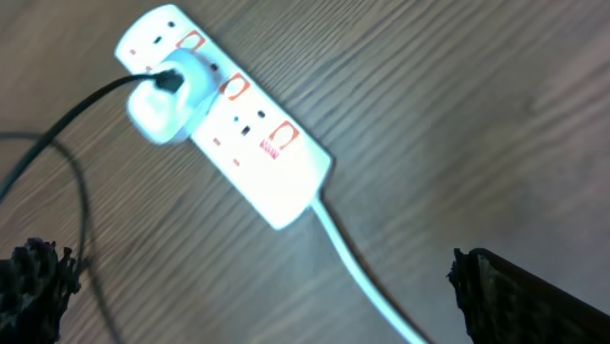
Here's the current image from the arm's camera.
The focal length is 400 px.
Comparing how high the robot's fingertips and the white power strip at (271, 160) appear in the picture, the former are lower.
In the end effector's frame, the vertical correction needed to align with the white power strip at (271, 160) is 0.08 m down.
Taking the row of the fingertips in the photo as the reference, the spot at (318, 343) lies below it.
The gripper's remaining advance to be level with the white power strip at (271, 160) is 0.19 m.
